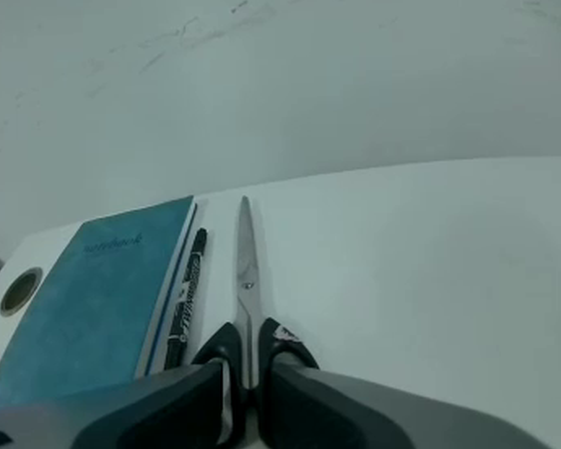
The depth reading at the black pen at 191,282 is 0.153 m.
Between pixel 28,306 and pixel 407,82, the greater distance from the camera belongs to pixel 407,82.
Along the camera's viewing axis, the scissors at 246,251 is 0.174 m out.
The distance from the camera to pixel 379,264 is 0.152 m.
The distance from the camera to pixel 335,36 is 0.308 m.
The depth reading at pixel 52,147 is 0.373 m.
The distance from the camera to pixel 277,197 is 0.223 m.
